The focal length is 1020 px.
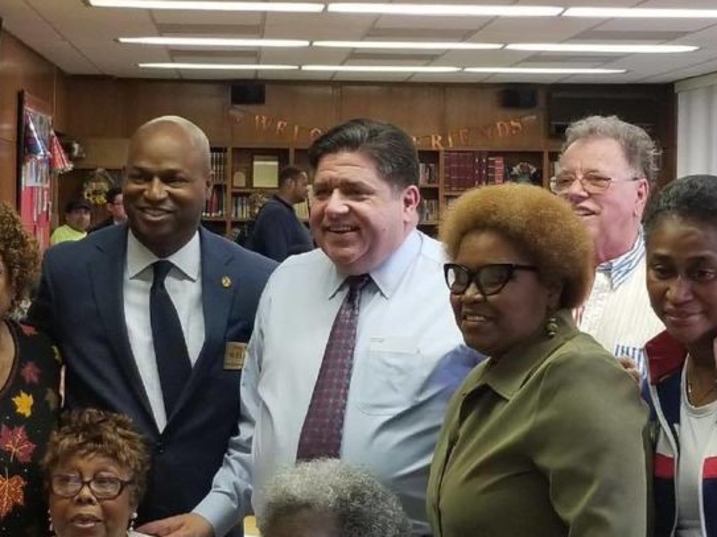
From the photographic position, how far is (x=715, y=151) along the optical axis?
11.2m

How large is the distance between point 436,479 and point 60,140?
1001 centimetres

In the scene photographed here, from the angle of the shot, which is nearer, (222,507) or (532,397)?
(532,397)

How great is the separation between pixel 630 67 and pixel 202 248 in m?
8.80

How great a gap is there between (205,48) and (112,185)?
2.81 m

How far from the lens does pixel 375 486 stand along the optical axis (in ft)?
6.58

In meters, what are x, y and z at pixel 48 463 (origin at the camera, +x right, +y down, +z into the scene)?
(-0.66, 0.41, 2.15)

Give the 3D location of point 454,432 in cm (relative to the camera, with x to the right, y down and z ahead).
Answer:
(17, 29, 183)

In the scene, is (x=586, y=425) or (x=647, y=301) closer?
(x=586, y=425)

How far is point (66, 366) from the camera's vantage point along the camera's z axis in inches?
94.8

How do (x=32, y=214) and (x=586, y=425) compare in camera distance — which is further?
(x=32, y=214)

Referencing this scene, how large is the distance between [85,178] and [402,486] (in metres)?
10.0

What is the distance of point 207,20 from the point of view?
7.55m

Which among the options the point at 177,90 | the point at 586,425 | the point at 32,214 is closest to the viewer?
the point at 586,425

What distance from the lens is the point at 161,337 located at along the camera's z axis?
242 cm

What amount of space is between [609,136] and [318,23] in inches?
212

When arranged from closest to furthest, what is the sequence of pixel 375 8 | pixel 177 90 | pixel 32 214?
1. pixel 375 8
2. pixel 32 214
3. pixel 177 90

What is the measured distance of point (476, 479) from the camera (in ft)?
5.63

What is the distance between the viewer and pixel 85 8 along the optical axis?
7.00 meters

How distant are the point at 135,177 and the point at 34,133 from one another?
6.82m

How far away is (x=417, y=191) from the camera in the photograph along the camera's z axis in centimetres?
237

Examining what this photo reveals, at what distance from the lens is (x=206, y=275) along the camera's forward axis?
2512 mm

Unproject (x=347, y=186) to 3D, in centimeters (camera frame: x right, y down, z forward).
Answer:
(-2, -18, 224)
